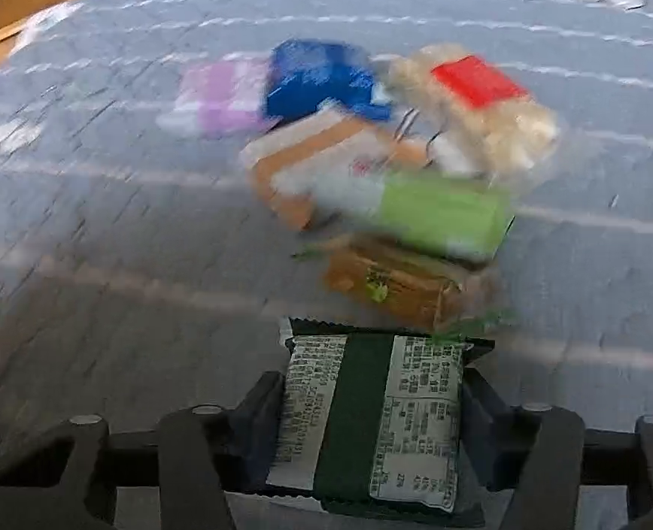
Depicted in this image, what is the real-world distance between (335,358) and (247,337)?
7.6 centimetres

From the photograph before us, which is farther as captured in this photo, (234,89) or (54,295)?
(234,89)

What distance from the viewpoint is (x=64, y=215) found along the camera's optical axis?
0.266 m

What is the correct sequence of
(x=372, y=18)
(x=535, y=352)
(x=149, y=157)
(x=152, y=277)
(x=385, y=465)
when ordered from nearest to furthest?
(x=385, y=465), (x=535, y=352), (x=152, y=277), (x=149, y=157), (x=372, y=18)

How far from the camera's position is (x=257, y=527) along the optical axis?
127 millimetres

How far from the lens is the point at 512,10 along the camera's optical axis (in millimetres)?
379

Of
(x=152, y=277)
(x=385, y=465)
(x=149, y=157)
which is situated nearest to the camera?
(x=385, y=465)

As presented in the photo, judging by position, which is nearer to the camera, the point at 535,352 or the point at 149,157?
the point at 535,352

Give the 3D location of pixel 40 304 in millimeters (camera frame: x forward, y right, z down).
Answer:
(222, -124, 17)

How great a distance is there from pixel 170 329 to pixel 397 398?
11.3cm

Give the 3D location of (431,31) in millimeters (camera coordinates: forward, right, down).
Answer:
(359, 69, -160)

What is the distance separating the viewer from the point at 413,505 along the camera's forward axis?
4.16 inches

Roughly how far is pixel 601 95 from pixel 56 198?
0.305 meters

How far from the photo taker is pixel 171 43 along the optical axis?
0.408 metres

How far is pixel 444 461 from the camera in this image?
0.109 metres

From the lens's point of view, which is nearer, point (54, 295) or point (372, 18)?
point (54, 295)

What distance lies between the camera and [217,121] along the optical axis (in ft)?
0.991

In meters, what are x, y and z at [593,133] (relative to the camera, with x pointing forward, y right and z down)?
(0.254, 0.132, -0.066)

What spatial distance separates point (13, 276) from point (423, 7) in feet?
1.100

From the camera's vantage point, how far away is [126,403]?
0.182 m

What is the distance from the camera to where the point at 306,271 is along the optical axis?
21.3cm

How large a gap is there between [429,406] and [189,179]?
0.628 feet

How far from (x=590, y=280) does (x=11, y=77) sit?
0.491 meters
